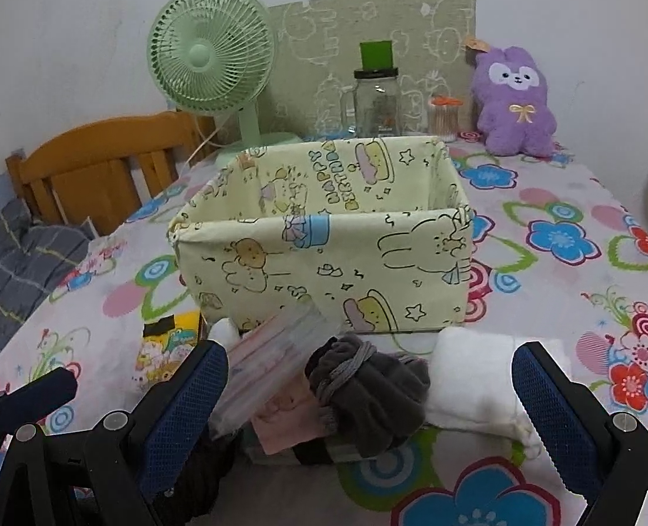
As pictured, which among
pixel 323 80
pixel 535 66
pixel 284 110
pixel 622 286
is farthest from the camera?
pixel 284 110

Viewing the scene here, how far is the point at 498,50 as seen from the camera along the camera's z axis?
51.2 cm

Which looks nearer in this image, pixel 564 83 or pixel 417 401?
pixel 417 401

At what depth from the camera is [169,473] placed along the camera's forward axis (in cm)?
7.3

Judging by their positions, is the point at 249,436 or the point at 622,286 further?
the point at 622,286

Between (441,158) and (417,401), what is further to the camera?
(441,158)

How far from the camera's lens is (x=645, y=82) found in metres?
0.454

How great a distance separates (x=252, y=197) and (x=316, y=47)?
440 mm

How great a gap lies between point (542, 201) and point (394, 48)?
41.0cm

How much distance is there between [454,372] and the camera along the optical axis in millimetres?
190

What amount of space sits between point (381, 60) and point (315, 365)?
0.486 m

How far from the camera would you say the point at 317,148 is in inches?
13.05

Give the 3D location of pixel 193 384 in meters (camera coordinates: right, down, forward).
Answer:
(-0.037, 0.034, 0.093)

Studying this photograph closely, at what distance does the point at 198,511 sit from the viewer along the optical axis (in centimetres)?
15.1

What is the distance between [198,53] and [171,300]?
353 mm

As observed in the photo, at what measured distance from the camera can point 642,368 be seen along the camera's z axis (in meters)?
0.170

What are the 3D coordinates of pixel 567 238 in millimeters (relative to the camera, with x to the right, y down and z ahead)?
(244, -23, 306)

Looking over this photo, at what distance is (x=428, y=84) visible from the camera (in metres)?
0.605

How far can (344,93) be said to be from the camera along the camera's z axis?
0.652 metres

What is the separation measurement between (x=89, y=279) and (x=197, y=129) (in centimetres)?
45.3

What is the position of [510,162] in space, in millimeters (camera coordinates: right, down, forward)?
(279, -152, 481)

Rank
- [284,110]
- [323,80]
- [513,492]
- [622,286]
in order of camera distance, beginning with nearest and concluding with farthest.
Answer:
[513,492], [622,286], [323,80], [284,110]

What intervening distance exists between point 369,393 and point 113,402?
0.204 metres
